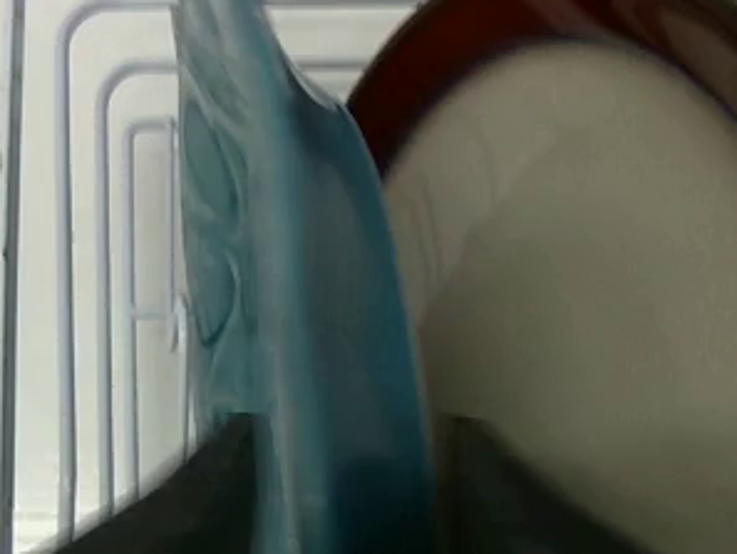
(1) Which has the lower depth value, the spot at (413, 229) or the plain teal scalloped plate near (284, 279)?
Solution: The plain teal scalloped plate near (284, 279)
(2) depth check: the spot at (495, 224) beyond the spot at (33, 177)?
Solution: No
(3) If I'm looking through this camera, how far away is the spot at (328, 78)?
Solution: 13.7 inches
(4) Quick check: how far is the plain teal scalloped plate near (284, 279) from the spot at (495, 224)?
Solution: 3.8 inches
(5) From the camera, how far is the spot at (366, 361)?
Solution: 5.4 inches
